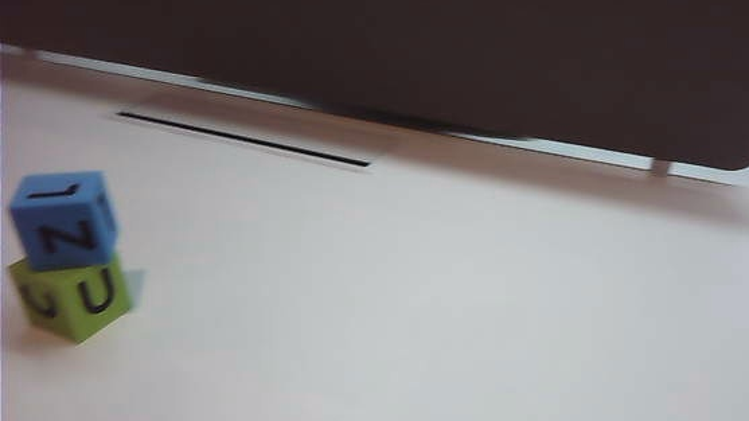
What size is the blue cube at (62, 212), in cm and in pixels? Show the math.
Real size ≈ 6.5 cm
Opposite edges: (59, 174), (68, 266)
Size in the image = √((68 − 59)² + (266 − 174)²) = 92 px
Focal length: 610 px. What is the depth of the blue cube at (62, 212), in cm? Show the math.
Depth = focal length × real size ÷ size in the image = 610 × 6.5 ÷ 92 = 43.1 cm
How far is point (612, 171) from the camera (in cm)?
72.9
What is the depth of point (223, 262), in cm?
53.2
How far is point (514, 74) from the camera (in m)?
0.713
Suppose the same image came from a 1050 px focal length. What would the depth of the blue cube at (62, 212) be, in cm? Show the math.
Depth = focal length × real size ÷ size in the image = 1050 × 6.5 ÷ 92 = 74.2 cm
